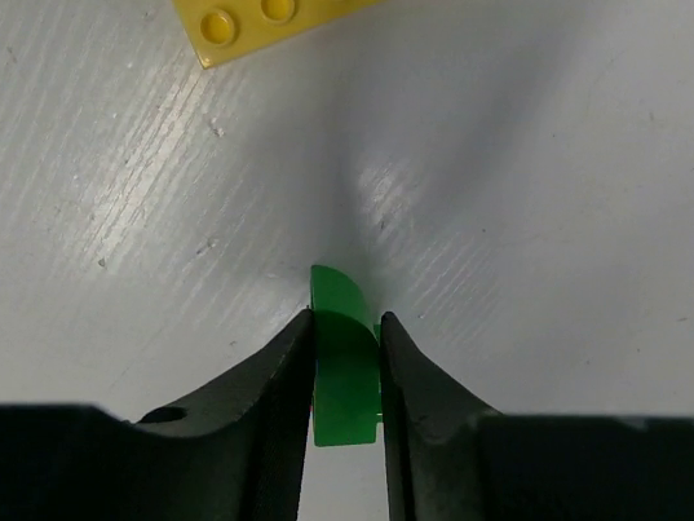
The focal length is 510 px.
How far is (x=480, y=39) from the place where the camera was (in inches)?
5.67

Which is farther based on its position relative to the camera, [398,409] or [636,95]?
[636,95]

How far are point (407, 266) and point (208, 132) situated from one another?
0.247 ft

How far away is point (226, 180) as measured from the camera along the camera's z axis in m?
0.153

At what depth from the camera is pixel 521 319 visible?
0.182 m

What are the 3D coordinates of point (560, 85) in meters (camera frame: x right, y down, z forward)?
(0.065, -0.053, 0.151)

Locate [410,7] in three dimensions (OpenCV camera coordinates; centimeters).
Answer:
(1.8, -7.0, 13.9)

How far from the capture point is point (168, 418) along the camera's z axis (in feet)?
0.242

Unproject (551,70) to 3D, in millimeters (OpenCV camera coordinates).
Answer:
(62, -57, 149)

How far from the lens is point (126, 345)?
0.171 metres

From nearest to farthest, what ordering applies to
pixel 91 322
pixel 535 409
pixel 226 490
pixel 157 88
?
pixel 226 490 → pixel 157 88 → pixel 91 322 → pixel 535 409

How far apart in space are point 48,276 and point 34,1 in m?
0.078

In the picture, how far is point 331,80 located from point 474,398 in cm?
10.0

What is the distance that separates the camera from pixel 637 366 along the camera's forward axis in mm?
195

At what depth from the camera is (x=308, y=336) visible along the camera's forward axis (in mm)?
134

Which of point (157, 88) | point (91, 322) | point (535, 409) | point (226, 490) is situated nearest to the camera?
point (226, 490)

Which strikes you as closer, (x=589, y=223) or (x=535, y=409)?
(x=589, y=223)

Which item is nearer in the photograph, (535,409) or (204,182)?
(204,182)

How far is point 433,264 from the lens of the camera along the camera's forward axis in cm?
17.0

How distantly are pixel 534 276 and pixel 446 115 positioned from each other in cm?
6.5

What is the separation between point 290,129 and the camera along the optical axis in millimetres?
149

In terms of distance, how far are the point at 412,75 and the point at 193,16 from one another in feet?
0.201

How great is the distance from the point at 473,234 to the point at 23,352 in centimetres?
15.3
